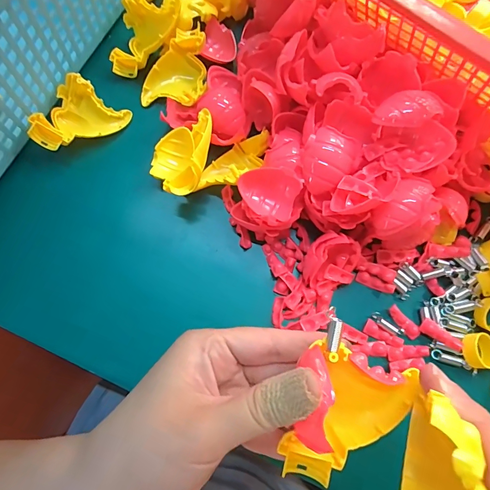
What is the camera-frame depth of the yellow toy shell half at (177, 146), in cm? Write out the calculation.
Edges: (203, 108), (182, 196)
Real span across the line of sight ≈ 7.2 cm
Apparent span = √((203 - 182)² + (196 - 108)²) = 90 px
Focal length ≈ 340 px
Distance = focal length · real span / apparent span = 340 · 7.2 / 90 = 27.2 cm
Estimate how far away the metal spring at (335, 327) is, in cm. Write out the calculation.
Edges: (334, 307), (331, 352)
Real span across the line of sight ≈ 2.3 cm
Apparent span = √((334 - 331)² + (352 - 307)²) = 45 px
Distance = focal length · real span / apparent span = 340 · 2.3 / 45 = 17.4 cm
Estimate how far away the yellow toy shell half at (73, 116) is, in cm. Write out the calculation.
Edges: (89, 81), (35, 142)
Real span across the line of sight ≈ 6.9 cm
Apparent span = √((89 - 35)² + (142 - 81)²) = 81 px
Distance = focal length · real span / apparent span = 340 · 6.9 / 81 = 29.0 cm
